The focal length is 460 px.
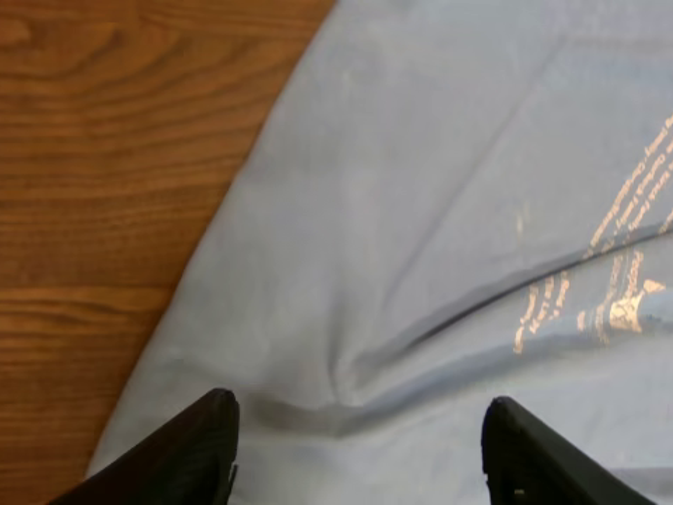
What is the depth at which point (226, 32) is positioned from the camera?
228 mm

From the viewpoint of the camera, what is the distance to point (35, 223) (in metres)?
0.21

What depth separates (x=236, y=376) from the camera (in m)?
0.23

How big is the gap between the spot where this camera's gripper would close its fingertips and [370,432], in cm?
15.1

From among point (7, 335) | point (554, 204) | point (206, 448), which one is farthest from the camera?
point (554, 204)

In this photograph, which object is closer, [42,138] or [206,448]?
[206,448]

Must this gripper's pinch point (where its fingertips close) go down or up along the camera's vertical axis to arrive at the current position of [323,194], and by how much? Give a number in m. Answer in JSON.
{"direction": "up", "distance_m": 0.063}

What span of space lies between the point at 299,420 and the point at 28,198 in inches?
6.44

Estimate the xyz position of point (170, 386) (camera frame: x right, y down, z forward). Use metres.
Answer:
(-0.079, 0.064, 0.222)

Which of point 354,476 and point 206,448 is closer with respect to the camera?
point 206,448

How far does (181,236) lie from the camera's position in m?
0.22

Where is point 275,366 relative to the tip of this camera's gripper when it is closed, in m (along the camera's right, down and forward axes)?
(-0.035, 0.023, 0.133)

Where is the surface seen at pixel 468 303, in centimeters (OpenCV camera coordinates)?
(7.2, 2.8, 24.2)

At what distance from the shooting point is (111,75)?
0.22 m

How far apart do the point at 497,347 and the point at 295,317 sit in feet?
0.36

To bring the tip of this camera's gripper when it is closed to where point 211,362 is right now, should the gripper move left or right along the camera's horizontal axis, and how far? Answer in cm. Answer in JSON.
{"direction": "left", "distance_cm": 6.5}

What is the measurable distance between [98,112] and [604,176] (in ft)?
0.89

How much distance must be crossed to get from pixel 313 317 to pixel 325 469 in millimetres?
77

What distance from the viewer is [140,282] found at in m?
0.22

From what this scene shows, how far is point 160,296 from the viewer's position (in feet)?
0.73

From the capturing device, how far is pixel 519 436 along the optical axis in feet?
0.24

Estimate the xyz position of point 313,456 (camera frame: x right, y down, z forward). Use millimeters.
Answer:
(-11, 103, 230)

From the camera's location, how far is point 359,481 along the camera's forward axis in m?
0.23

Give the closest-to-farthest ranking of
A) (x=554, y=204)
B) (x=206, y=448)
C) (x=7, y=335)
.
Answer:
(x=206, y=448), (x=7, y=335), (x=554, y=204)

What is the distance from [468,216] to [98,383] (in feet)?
0.66

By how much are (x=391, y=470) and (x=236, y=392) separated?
90 millimetres

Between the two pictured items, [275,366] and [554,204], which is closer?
[275,366]
